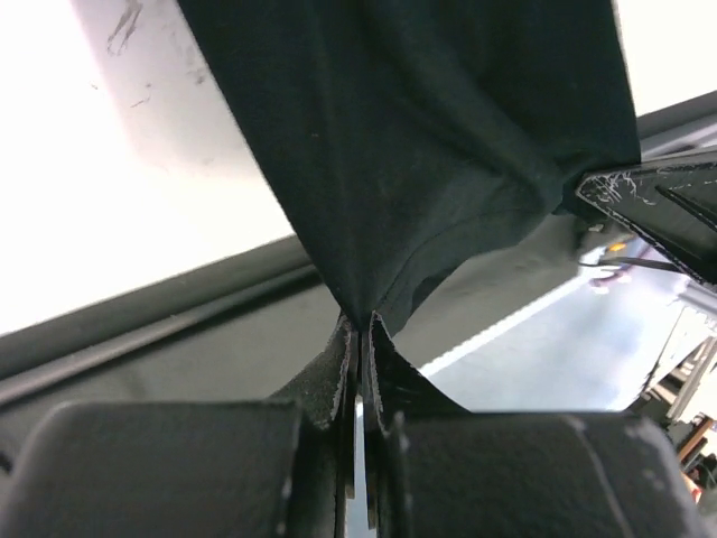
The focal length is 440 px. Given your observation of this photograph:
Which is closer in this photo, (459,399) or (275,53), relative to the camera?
(275,53)

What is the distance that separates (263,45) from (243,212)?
0.238 ft

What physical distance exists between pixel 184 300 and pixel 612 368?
67.4cm

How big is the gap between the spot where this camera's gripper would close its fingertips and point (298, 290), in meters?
0.10

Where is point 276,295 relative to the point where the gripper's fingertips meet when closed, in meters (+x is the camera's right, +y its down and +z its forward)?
(-0.046, -0.005, 0.087)

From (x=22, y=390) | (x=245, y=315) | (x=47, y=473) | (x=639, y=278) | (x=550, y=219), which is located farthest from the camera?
(x=639, y=278)

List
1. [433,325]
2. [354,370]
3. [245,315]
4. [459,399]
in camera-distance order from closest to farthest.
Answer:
[354,370], [245,315], [433,325], [459,399]

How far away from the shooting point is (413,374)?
3.70 inches

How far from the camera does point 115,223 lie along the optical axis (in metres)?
0.17

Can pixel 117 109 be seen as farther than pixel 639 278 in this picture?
No

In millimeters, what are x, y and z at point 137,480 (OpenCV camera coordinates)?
(-16, 15, 31)

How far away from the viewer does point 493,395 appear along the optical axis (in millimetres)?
458

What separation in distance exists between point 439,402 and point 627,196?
0.20 metres

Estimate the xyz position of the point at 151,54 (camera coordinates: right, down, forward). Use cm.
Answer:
(-7.5, -7.7, 15.4)

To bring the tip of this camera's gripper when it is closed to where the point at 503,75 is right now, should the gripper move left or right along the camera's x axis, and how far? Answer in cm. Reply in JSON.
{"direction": "right", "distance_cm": 7.2}

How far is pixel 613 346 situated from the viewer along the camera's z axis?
0.63 m

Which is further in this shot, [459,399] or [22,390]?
[459,399]

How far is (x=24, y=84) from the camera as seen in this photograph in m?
0.14

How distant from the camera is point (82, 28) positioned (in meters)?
0.14

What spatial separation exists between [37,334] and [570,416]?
8.05 inches

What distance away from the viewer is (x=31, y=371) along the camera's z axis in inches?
7.10

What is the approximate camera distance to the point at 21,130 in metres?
0.14

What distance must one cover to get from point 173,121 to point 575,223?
34.1 centimetres

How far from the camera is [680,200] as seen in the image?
20.9 cm

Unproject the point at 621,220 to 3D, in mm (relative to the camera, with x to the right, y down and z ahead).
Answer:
(135, -27, 229)

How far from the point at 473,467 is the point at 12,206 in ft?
0.59

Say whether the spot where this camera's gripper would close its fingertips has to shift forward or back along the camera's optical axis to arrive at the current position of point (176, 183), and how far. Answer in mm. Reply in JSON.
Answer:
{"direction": "forward", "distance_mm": 30}
